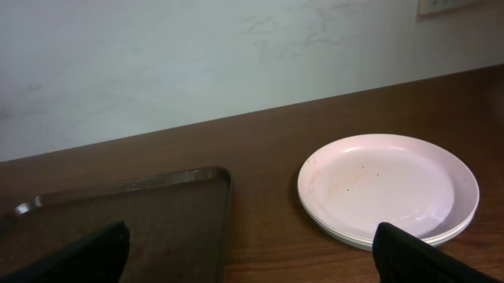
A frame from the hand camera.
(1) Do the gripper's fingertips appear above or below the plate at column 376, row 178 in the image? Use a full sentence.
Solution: In the image, the gripper's fingertips are below the plate at column 376, row 178.
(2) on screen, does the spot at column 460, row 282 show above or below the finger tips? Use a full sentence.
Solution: The spot at column 460, row 282 appears below the finger tips in the photo.
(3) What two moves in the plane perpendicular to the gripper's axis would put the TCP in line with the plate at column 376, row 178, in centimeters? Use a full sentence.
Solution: In the gripper's frame, pointing the fingers straight at the plate at column 376, row 178 calls for a shift of 16.3 centimeters to the right and 11.0 centimeters down.
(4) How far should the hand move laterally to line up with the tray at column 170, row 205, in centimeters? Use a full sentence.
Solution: The lateral offset of the tray at column 170, row 205 from the gripper fingertips is 12.2 centimeters to the left.
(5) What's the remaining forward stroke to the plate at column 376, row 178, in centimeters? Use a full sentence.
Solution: In the gripper's forward direction, the gap from the tips to the plate at column 376, row 178 measures 20.9 centimeters.
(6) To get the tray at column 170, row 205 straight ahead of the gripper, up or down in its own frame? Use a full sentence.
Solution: In gripper coordinates, the vertical direction toward the tray at column 170, row 205 is down.
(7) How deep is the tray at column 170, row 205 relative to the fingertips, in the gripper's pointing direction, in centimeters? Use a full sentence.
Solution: The fingertips would come level with the tray at column 170, row 205 after a forward move of 23.8 centimeters.
